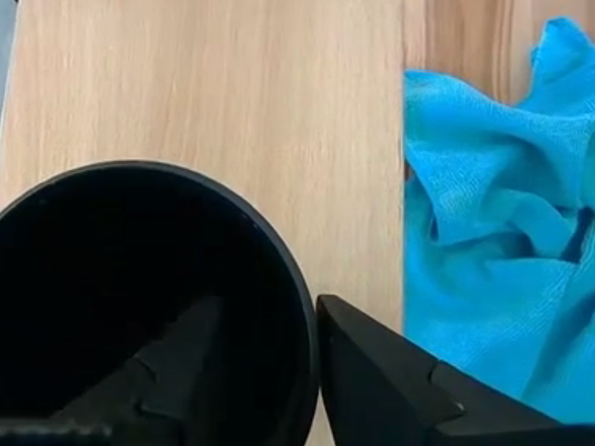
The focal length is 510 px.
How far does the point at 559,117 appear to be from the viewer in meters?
0.352

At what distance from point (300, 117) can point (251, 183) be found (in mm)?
39

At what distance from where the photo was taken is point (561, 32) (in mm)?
382

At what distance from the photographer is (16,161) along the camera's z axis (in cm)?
23.8

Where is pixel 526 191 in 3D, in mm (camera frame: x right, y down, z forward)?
(147, -20, 353)

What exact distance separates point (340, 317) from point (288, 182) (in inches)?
5.78

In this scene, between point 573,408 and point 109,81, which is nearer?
point 109,81

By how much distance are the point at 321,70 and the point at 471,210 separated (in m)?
0.151

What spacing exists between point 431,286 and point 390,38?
0.183 metres

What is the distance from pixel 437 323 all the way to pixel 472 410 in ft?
1.017

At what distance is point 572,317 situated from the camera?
34.9cm

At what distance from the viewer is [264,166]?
0.238 metres

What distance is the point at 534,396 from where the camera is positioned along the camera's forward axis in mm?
347

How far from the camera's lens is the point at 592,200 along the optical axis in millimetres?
359

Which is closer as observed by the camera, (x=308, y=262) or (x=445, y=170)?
(x=308, y=262)

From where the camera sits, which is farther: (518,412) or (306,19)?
(306,19)

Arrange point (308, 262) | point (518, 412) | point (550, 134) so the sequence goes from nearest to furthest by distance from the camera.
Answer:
point (518, 412)
point (308, 262)
point (550, 134)

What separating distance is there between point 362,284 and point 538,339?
16.8 centimetres

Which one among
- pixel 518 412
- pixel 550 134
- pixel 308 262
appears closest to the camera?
pixel 518 412

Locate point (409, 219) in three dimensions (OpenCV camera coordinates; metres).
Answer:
(0.078, -0.002, 0.376)

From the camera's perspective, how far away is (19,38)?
251mm

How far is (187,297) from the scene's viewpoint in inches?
5.85

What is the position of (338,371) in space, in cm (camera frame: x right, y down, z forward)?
(0.7, 2.6, 9.1)
